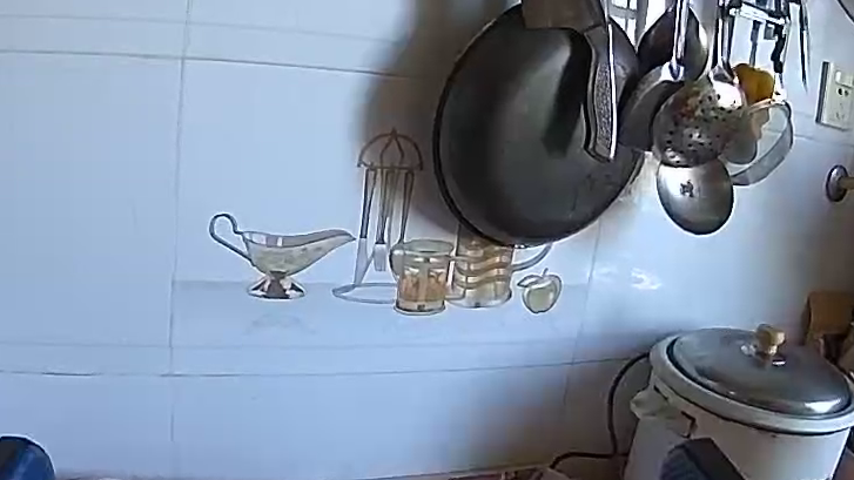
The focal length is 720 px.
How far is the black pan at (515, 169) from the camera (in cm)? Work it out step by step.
Physical span ≈ 14.9 cm
Edge pixels: (434, 174), (584, 100)
Span in pixels = √((584 - 434)² + (174 - 100)²) = 167 px
Distance from the camera = focal length · physical span / span in pixels = 720 · 14.9 / 167 = 64.2 cm
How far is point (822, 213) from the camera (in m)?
0.856
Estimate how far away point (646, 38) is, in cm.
64.4
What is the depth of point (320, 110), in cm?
63.0
